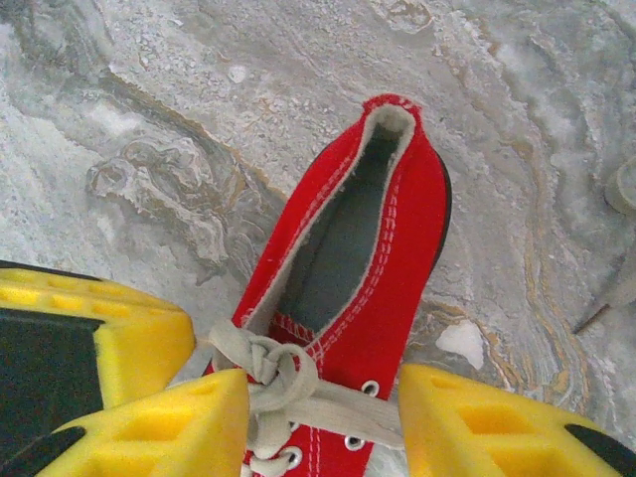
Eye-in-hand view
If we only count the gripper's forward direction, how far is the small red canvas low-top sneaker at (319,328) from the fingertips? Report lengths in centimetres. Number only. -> 4
